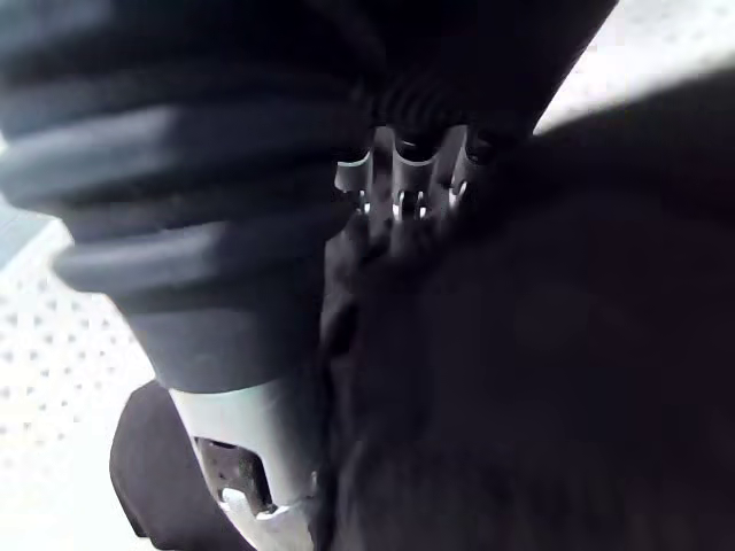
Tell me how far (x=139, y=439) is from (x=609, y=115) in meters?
0.218

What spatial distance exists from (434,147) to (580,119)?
84mm

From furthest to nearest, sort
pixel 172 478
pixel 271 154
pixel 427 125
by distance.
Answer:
pixel 172 478
pixel 427 125
pixel 271 154

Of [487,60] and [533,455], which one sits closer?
[487,60]

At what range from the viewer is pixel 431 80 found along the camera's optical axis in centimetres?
6.4

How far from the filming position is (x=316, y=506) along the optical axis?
7.4 centimetres

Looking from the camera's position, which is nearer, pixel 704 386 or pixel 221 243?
pixel 221 243

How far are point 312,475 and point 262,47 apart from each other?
0.246 ft

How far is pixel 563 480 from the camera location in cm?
9.0

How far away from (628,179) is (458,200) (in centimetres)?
6.9

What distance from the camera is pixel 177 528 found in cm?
11.2

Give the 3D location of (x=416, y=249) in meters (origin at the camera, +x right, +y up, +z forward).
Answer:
(0.021, 0.015, 0.131)

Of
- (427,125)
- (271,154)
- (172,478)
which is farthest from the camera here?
(172,478)

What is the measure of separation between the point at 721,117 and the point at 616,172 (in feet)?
0.122

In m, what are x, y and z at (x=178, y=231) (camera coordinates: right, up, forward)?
(-0.025, 0.008, 0.047)

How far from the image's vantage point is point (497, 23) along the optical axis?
0.055m

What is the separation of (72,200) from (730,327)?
6.33 inches

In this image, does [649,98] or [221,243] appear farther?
[649,98]

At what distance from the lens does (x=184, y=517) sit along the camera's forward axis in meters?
0.112

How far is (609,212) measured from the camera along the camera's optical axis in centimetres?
13.1

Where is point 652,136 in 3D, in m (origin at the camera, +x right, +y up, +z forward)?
(0.114, 0.060, 0.133)

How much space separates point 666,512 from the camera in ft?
0.276

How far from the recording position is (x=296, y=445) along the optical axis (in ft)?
0.224
